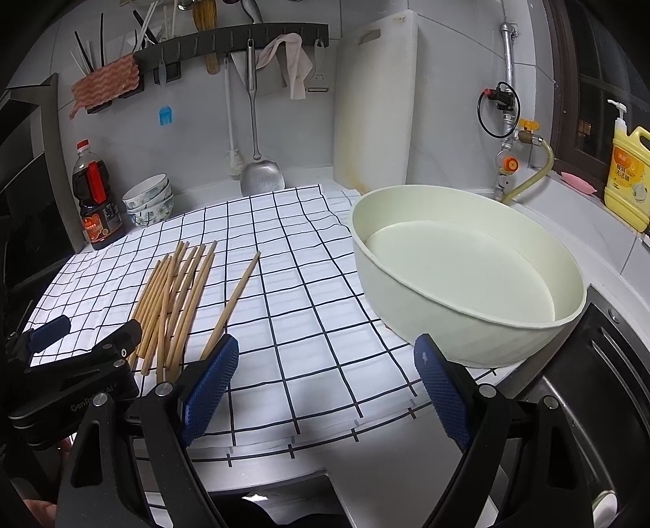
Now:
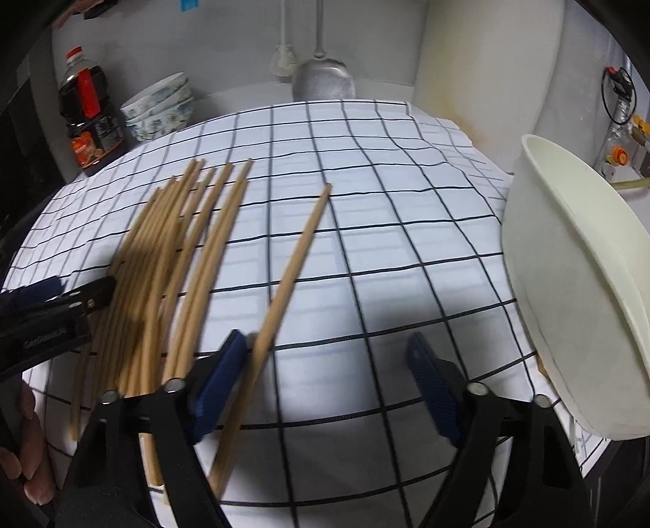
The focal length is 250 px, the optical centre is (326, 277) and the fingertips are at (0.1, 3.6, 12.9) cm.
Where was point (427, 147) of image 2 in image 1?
[329, 215]
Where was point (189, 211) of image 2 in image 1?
[181, 272]
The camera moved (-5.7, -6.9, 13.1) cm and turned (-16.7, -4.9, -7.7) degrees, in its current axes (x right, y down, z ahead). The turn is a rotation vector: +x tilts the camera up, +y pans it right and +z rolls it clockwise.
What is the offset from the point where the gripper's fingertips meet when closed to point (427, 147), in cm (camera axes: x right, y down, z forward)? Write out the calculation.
Same point in image 1: (329, 215)
Lens distortion: too large to triangulate
Depth: about 24.2 cm
Right of the camera: about 11.6 cm
Down from the camera: about -14.9 cm
From the fingertips = (right, down, depth) - fingertips = (11.6, -14.9, 24.2) - (0.1, 3.6, 12.9) = (11.5, -18.5, 11.3) cm
Between the fingers? no
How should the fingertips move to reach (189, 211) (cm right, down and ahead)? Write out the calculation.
Same point in image 1: (181, 272)
Lens distortion: too large to triangulate
Depth: about 17.9 cm
Right of the camera: about -11.3 cm
Down from the camera: about -5.4 cm
From the fingertips = (right, down, depth) - fingertips = (-11.3, -5.4, 17.9) - (0.1, 3.6, 12.9) = (-11.4, -9.0, 5.0) cm
Between the fingers? no
